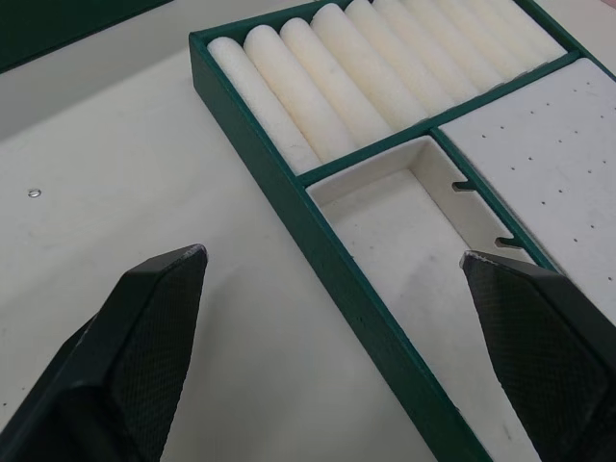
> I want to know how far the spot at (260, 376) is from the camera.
I'd estimate 10.6 cm.
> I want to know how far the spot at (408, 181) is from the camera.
I'd estimate 14.1 cm.
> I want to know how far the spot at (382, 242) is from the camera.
I'd estimate 13.2 cm.
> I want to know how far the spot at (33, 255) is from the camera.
I'd estimate 10.9 cm.
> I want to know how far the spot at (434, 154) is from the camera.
I'd estimate 13.1 cm.
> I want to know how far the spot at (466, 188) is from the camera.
I'd estimate 12.7 cm.
